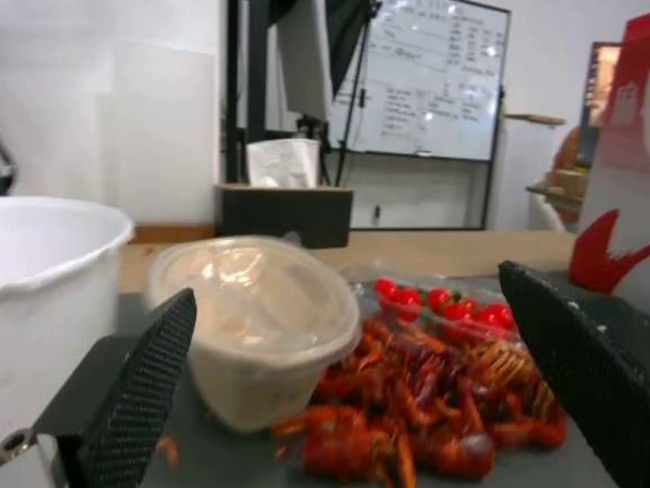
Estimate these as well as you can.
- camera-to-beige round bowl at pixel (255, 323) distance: 31.1 centimetres
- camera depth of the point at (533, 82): 317.2 centimetres
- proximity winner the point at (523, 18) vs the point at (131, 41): The point at (131, 41)
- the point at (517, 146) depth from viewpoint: 311.3 centimetres
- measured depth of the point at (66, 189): 58.3 centimetres
